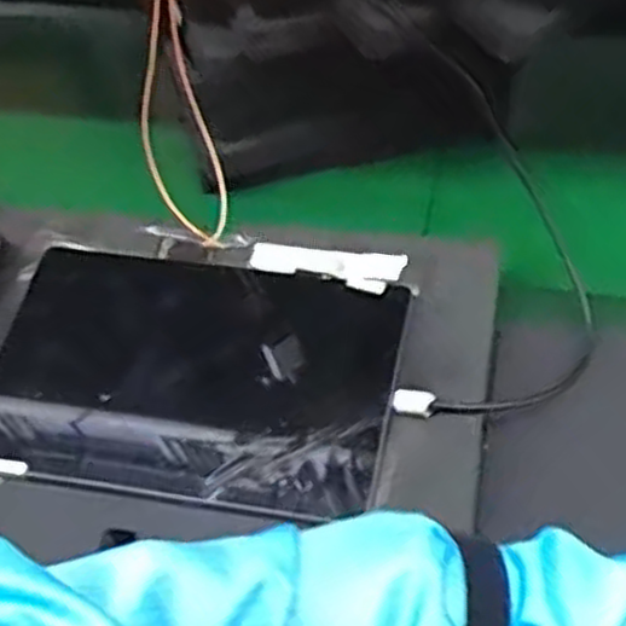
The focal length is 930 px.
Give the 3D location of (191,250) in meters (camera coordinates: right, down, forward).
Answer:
(-0.081, -0.041, 0.629)

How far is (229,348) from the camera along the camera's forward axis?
0.574m

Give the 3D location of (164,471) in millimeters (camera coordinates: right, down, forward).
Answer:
(-85, 92, 536)

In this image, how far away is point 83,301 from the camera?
0.609 meters

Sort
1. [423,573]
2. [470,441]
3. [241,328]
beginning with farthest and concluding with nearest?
[241,328]
[470,441]
[423,573]

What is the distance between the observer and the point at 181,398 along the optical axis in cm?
56.0

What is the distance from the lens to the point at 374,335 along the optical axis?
0.565 meters

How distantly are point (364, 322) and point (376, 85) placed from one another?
189 millimetres

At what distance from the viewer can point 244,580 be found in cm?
35.5

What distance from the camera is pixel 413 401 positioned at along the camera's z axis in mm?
541

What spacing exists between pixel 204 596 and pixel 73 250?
13.47 inches

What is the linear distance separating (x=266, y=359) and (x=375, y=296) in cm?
8.1

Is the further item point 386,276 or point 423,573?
point 386,276

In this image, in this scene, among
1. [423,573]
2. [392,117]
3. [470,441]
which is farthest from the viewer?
[392,117]

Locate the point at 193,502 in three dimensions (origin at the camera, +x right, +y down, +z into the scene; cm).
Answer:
(-6.7, 10.7, 52.4)

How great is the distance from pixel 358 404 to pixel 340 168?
239 mm

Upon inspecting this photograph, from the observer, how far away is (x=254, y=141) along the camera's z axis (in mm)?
675

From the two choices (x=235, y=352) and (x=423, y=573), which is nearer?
(x=423, y=573)

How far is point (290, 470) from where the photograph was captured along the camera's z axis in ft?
1.716

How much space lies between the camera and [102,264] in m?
0.626

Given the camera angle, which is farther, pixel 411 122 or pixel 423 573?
pixel 411 122

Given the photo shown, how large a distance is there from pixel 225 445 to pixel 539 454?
0.718ft

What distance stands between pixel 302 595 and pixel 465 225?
356 millimetres
